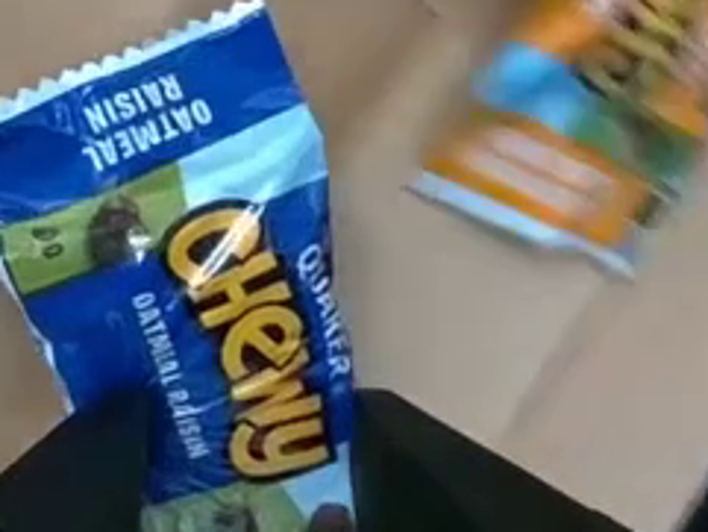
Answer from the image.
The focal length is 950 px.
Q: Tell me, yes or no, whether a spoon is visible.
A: No, there's no spoon visible.
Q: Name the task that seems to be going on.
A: Picking up or placing a snack bar.
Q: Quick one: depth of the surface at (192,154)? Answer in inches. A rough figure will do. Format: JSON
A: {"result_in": 4}
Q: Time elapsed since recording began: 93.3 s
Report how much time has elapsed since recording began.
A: 93.3 seconds have elapsed since recording began.
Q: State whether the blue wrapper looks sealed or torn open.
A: The blue wrapper looks sealed.
